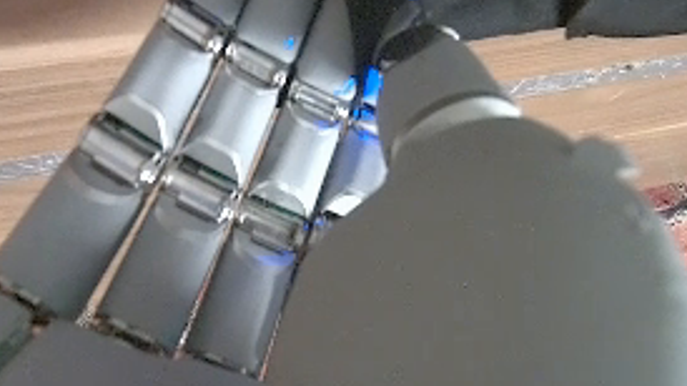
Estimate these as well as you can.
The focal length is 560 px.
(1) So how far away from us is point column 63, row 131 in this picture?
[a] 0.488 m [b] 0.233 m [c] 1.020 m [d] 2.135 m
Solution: [b] 0.233 m
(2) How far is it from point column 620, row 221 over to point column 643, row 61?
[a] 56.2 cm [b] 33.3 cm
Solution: [b] 33.3 cm
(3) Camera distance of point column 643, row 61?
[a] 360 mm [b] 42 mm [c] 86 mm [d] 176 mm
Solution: [a] 360 mm
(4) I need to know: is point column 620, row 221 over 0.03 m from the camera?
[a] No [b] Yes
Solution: [b] Yes
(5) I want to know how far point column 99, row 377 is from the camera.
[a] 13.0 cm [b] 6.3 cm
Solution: [b] 6.3 cm
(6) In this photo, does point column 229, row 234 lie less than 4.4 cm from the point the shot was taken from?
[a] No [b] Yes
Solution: [a] No
